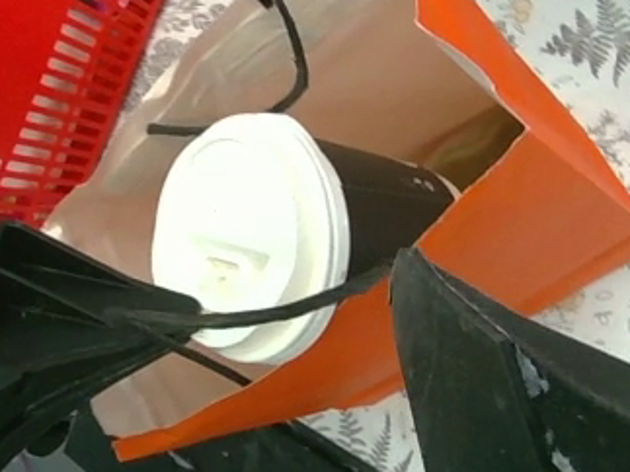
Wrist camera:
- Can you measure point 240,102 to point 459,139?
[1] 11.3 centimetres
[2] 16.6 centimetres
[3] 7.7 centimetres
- [2]
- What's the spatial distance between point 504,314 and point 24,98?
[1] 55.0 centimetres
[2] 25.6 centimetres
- [1]
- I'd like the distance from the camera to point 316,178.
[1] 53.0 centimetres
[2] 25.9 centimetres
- [2]
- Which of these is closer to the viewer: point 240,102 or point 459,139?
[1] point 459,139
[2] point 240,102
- [2]
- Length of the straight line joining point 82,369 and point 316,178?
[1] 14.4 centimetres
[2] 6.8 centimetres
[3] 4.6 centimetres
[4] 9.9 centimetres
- [4]
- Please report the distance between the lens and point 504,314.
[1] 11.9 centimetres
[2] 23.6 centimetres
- [1]
